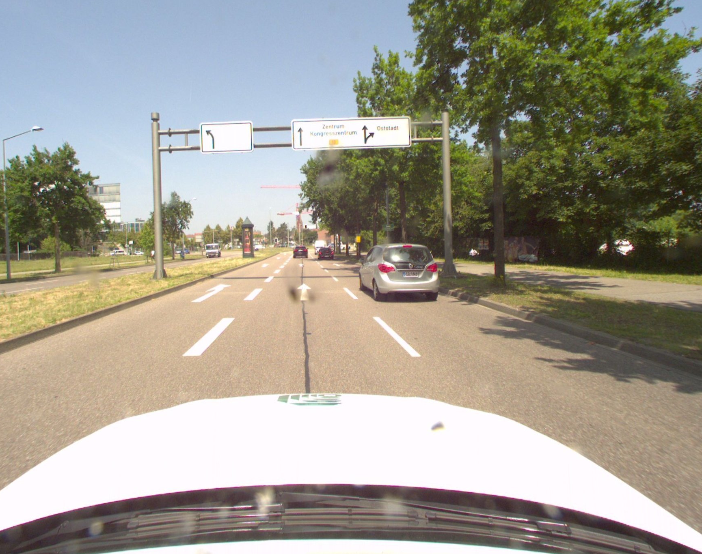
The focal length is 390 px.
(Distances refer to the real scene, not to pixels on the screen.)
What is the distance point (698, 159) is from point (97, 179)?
37.4 m

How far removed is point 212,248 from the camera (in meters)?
69.7

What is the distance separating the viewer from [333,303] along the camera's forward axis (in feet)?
33.9

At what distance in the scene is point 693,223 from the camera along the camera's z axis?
748 inches

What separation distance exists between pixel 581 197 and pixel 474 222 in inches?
245

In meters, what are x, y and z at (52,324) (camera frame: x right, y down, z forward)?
(-5.46, 0.87, 6.68)

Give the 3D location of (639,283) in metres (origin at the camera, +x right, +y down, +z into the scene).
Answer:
(8.06, 0.12, 12.30)

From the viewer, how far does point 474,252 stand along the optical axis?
32097mm

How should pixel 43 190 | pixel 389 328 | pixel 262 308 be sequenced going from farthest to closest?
pixel 43 190 → pixel 262 308 → pixel 389 328

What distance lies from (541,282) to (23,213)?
110 ft

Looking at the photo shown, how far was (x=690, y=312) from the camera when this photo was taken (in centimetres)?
815

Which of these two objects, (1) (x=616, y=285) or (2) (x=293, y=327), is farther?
(1) (x=616, y=285)

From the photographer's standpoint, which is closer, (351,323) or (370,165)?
(351,323)

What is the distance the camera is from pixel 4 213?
25.5m

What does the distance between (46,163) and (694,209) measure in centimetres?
4011

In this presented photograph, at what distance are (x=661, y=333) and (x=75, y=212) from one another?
37984 millimetres

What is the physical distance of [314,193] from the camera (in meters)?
38.8

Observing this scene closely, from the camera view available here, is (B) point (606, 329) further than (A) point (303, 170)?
No

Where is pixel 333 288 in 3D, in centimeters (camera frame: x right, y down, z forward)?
(-71, 40, 1414)

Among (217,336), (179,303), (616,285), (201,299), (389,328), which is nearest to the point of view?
(217,336)

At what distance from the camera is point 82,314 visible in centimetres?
776

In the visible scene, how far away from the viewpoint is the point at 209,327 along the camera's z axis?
24.2 ft

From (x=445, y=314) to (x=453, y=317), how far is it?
27 centimetres
